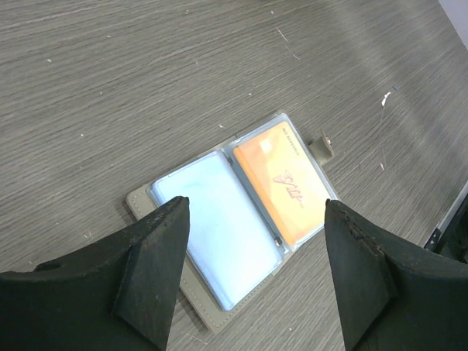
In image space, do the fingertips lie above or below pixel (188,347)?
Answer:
In the 2D image, the fingertips are above pixel (188,347).
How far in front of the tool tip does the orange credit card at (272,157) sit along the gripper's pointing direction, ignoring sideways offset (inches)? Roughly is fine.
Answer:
Close to 4 inches.
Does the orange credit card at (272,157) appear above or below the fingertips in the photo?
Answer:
In the photo, the orange credit card at (272,157) is above the fingertips.
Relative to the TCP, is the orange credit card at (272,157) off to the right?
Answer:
yes
